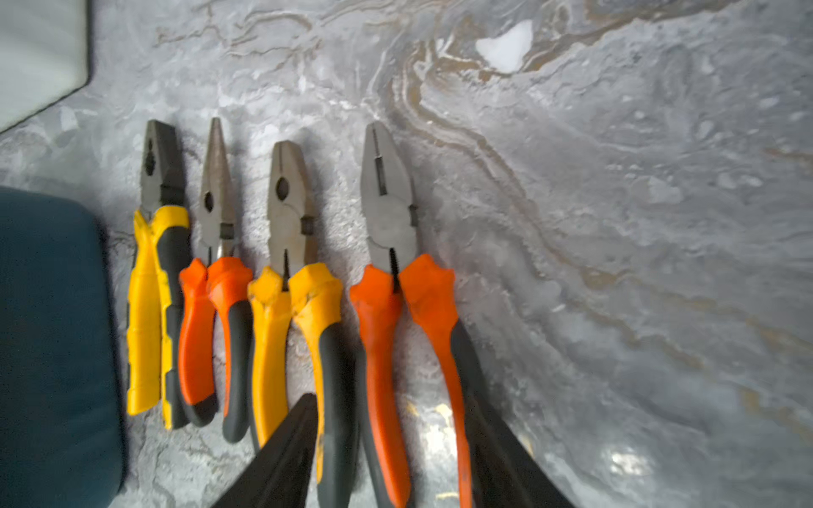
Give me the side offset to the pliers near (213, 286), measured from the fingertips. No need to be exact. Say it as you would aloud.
Left ten centimetres
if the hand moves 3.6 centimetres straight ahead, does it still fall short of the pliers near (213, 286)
Yes
